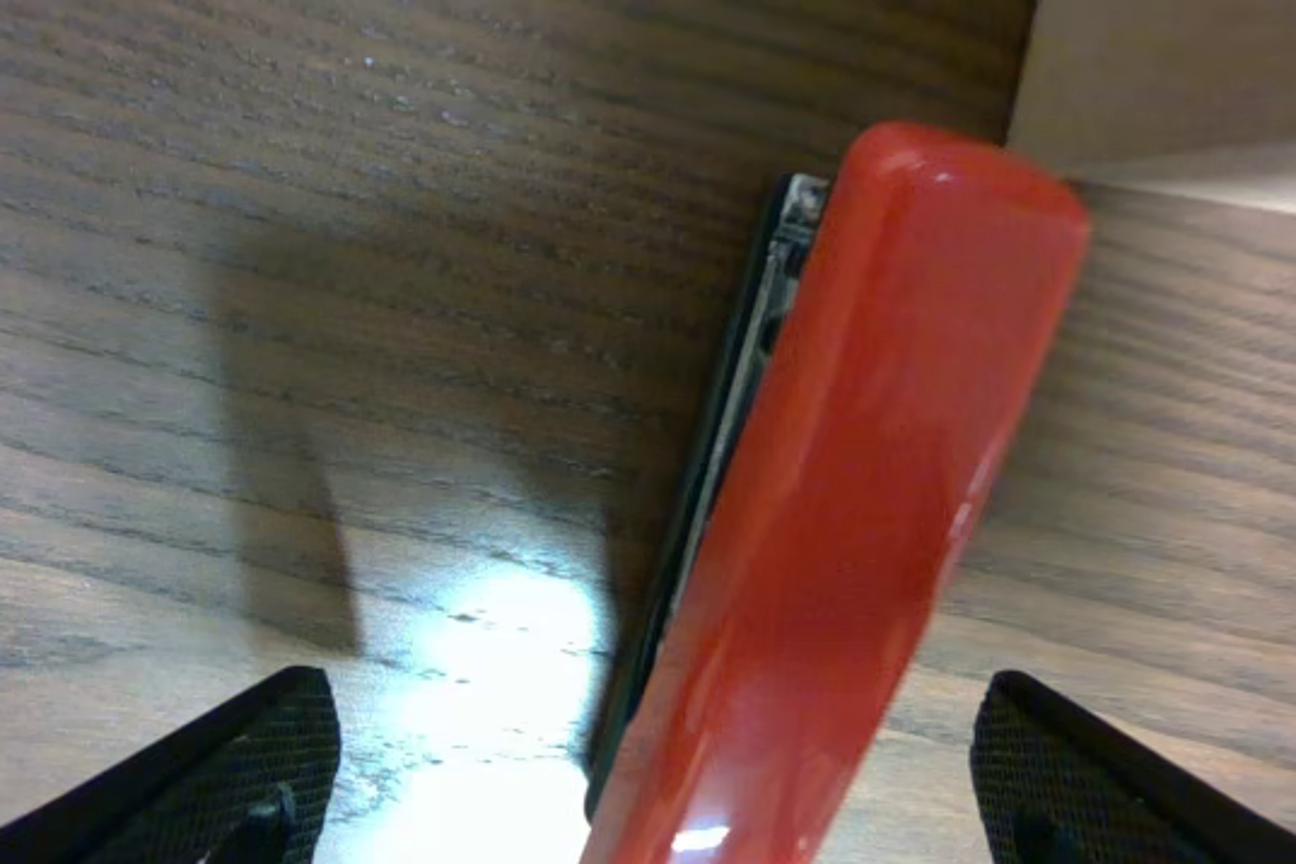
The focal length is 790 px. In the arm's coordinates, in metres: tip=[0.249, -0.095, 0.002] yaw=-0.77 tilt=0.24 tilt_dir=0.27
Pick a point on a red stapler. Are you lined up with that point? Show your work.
Red stapler: at (915, 257)
Where the gripper would land: (642, 712)
Gap right in the picture ≈ 0.017 m
Gap up in the picture ≈ 0.054 m
Picture right, in the arm's axes = (cos(yaw), sin(yaw)) = (cos(-0.77), sin(-0.77)) = (0.718, -0.696)
Picture up, in the arm's axes = (-sin(yaw), cos(yaw)) = (0.696, 0.718)
Move = gap right × picture right + gap up × picture up = 0.017 × (0.718, -0.696) + 0.054 × (0.696, 0.718) = (0.050, 0.027) m
Target = tip + move = (0.249, -0.095) + (0.050, 0.027) = (0.299, -0.068) m
Length of the move = √(0.050² + 0.027²) = 0.057 m
Lined up (within 0.02 m)? 0.057 ≥ 0.02, so no
